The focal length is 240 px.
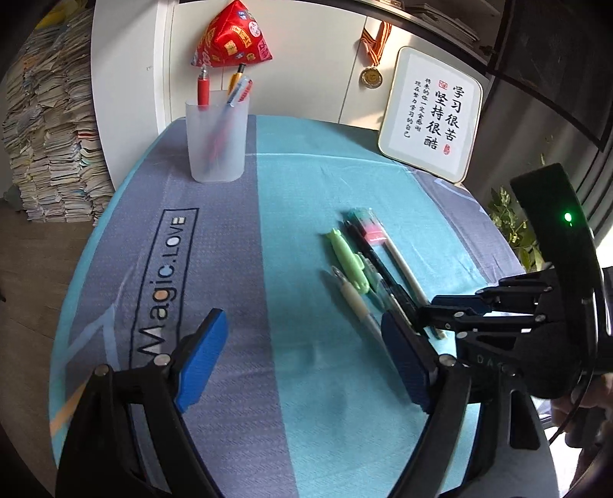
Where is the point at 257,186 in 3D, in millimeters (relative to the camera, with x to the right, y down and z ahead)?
(-57, -72, 255)

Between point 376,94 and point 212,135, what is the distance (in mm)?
597

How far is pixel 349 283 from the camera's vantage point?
18.2 cm

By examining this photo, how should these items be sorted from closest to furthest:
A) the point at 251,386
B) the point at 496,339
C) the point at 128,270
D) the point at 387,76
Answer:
1. the point at 496,339
2. the point at 251,386
3. the point at 128,270
4. the point at 387,76

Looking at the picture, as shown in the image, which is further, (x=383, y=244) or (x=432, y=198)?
(x=432, y=198)

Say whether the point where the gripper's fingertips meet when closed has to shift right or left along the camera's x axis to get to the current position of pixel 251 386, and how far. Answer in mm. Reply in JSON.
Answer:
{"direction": "left", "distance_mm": 34}

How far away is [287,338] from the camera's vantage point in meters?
0.15

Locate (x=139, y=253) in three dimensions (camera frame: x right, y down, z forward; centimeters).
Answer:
(-14.6, 0.3, 16.6)

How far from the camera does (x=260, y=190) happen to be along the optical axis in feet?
0.82

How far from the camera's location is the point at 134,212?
19.3cm

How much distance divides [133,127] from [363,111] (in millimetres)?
700

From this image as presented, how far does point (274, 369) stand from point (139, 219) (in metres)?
0.19

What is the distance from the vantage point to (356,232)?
0.22 metres

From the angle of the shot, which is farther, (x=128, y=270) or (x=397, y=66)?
(x=397, y=66)

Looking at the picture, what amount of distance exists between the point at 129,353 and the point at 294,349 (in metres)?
0.12

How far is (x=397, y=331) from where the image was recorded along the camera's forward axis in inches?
3.68

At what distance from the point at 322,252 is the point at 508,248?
13.10 inches

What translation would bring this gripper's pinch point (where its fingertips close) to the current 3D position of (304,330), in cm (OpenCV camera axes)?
(-0.2, 2.1, 2.6)

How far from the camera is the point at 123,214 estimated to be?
0.19 m

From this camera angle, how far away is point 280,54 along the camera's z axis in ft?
1.51

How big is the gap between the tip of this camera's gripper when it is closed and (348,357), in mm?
52

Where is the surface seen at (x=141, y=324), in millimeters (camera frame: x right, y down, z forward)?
(-117, 52, 130)

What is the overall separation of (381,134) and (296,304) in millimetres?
339

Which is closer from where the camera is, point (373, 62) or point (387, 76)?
point (373, 62)

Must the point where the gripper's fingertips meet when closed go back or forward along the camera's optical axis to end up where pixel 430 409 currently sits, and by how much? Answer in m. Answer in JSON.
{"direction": "back", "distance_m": 0.073}

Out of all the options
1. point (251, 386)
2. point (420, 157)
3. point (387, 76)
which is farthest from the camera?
point (387, 76)

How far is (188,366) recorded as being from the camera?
0.07 metres
